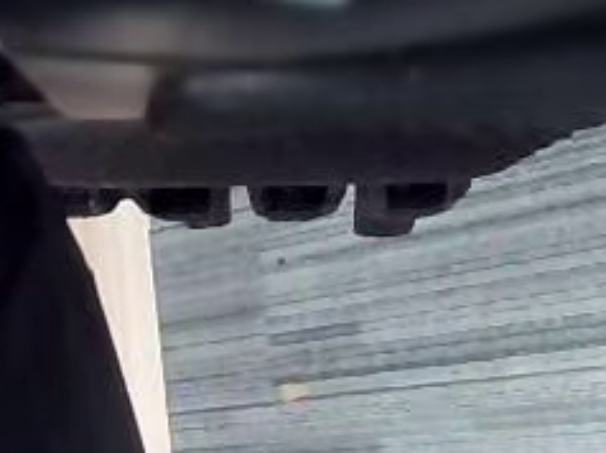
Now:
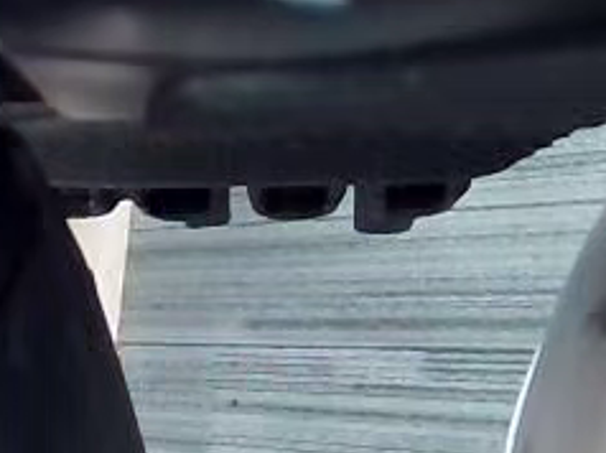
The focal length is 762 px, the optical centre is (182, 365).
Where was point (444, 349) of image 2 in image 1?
hidden
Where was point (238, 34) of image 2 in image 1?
on the gripper
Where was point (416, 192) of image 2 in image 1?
on the gripper
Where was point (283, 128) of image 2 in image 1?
on the gripper
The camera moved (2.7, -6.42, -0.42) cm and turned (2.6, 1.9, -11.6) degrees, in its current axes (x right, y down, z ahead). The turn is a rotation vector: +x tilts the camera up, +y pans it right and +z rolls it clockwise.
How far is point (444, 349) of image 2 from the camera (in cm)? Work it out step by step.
In image 1: hidden, so can't triangulate
Estimated depth: about 49.1 cm
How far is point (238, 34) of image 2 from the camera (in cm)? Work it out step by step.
In image 1: it moves with the camera, so can't triangulate
Estimated depth: about 4.9 cm
